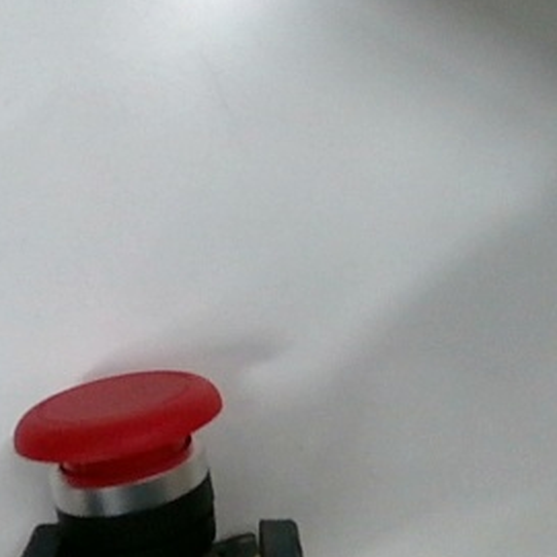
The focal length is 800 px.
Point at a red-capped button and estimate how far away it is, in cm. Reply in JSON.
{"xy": [114, 430], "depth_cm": 14.1}
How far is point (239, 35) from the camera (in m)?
0.166
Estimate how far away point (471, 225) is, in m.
0.171
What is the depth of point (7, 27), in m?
0.162
